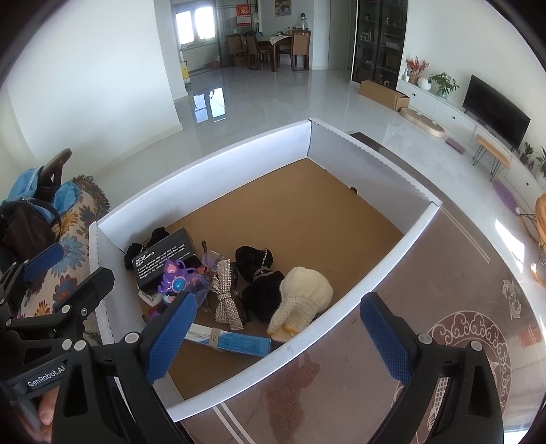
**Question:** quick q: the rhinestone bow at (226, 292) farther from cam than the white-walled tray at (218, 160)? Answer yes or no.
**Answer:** No.

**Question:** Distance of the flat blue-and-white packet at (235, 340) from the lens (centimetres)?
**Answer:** Its depth is about 20.5 cm.

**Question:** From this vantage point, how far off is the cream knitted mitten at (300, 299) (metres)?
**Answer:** 0.225 m.

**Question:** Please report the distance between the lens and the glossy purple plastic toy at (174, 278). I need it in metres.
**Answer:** The depth is 0.224 m.

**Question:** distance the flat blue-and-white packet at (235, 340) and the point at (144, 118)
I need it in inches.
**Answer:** It's about 73.8 in.

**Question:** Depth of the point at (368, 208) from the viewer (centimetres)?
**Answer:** It's 36.0 cm away.

